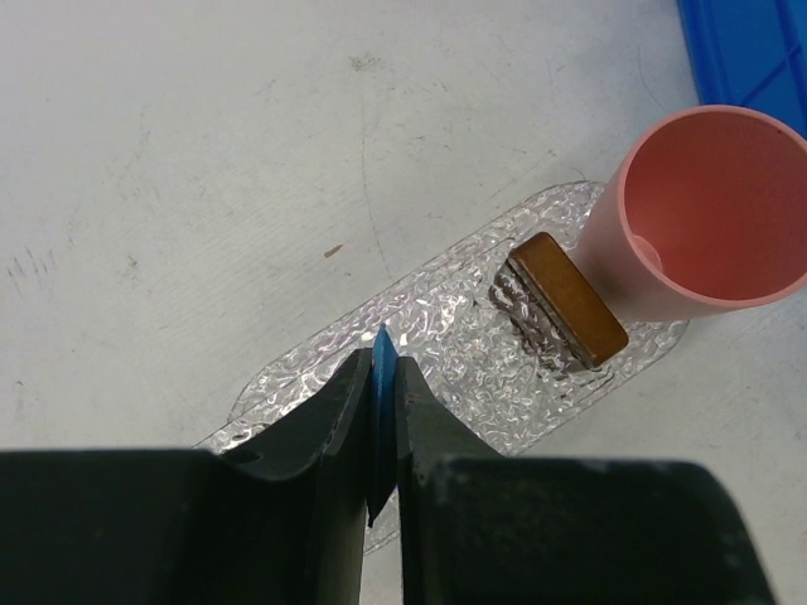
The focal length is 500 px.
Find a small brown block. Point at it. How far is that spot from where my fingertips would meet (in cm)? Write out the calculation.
Where the fingertips would meet: pixel (384, 365), depth ≈ 14.9 cm
Small brown block: pixel (595, 334), depth ≈ 19.9 cm
Forward = object depth - fingertip depth = 19.9 - 14.9 = 5.0 cm
Right of the fingertips ≈ 8.4 cm
Down from the fingertips ≈ -0.6 cm
Total distance = √(forward² + right² + down²) = √(5.0² + 8.4² + (-0.6)²) = 9.8 cm
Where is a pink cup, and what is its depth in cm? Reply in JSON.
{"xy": [696, 227], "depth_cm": 24.5}
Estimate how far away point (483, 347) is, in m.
0.280
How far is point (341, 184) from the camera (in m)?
0.307
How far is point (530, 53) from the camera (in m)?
0.318
